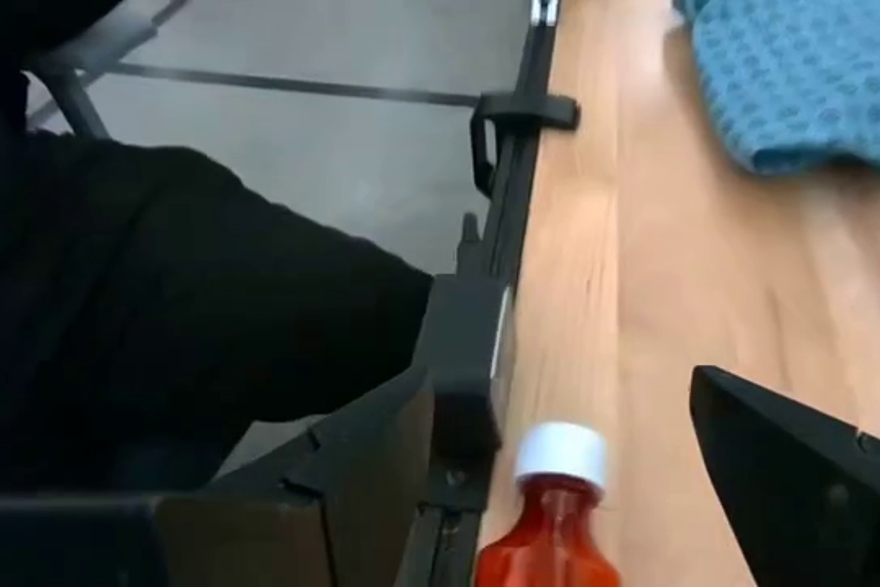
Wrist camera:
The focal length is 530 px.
Reading the picture upward from its lower edge, which comes last, the white cap at 561,454 or the black frame rail at 507,132? Format: JSON
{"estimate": "the black frame rail"}

To focus on the white cap at 561,454 instead of the black frame rail at 507,132, should a photographer set the lens nearer or farther? Format: JSON
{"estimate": "nearer"}

To touch the white cap at 561,454, would the camera have to travel farther than the black frame rail at 507,132 is from it? Format: JSON
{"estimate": "no"}

